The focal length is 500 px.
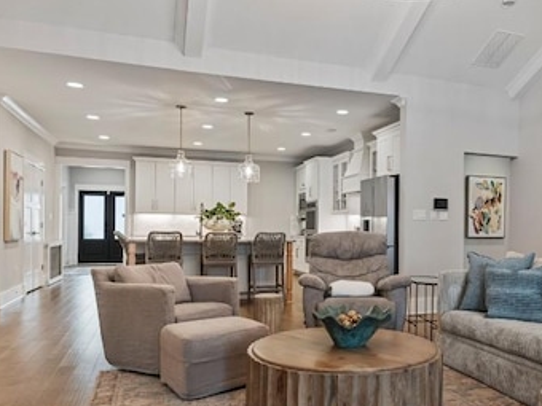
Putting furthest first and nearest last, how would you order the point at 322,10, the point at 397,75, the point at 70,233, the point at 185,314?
1. the point at 70,233
2. the point at 397,75
3. the point at 322,10
4. the point at 185,314

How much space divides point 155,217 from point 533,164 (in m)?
6.93

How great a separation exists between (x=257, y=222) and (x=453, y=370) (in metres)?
7.57

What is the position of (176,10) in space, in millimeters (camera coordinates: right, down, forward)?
(-805, -1704, 4717)

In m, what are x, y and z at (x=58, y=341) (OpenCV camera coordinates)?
(-1.87, 1.26, 4.75)

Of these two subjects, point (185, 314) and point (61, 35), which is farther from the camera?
point (61, 35)

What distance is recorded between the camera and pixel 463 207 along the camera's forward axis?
5.86 metres

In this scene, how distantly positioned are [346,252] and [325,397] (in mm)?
2928

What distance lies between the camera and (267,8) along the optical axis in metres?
4.72

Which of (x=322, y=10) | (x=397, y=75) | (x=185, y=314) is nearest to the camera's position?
(x=185, y=314)

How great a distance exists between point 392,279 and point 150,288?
2.01 metres

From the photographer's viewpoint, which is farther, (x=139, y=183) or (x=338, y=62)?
(x=139, y=183)

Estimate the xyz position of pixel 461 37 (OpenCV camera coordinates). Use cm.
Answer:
(203, -176, 513)

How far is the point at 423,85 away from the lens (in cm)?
578

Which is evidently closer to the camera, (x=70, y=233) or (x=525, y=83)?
(x=525, y=83)

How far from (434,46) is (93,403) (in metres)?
4.56

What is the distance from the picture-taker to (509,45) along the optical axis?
208 inches

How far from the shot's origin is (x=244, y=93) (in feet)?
19.6

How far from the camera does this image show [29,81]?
6024 millimetres

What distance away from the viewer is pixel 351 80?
5601 millimetres

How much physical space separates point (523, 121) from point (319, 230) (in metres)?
4.28

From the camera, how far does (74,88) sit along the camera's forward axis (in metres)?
6.18

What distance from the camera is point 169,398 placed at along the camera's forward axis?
10.1ft
